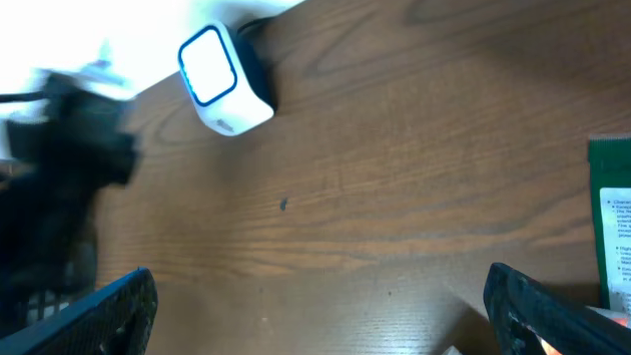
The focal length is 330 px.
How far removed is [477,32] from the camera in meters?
0.33

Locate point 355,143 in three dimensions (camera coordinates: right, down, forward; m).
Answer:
(0.045, -0.039, 0.376)

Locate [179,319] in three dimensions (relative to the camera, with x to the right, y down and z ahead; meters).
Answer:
(-0.202, 0.210, 0.480)

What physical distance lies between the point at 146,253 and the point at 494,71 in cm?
55.4

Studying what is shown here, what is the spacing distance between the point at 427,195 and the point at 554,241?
0.365 ft

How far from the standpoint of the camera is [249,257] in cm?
43.0

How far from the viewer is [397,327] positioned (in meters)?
0.33

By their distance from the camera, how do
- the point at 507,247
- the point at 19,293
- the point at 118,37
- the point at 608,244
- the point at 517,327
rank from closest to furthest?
the point at 517,327 < the point at 19,293 < the point at 608,244 < the point at 507,247 < the point at 118,37

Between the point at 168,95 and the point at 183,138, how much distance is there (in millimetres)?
95

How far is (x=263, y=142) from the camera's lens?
443mm

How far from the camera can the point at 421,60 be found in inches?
13.75

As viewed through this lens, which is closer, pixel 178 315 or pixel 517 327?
pixel 517 327

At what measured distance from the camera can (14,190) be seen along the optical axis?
0.793ft

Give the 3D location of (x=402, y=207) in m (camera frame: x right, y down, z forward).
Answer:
(0.090, 0.031, 0.341)

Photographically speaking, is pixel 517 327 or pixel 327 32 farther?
pixel 327 32

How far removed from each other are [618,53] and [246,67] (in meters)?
0.37

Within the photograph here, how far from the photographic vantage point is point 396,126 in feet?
1.16

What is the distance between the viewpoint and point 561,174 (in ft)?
0.91

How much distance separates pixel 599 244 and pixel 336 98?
0.938 feet

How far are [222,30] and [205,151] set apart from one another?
0.18 m

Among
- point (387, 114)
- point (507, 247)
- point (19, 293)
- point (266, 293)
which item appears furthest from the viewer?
point (266, 293)

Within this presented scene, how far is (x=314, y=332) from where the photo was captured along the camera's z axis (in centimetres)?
37.1
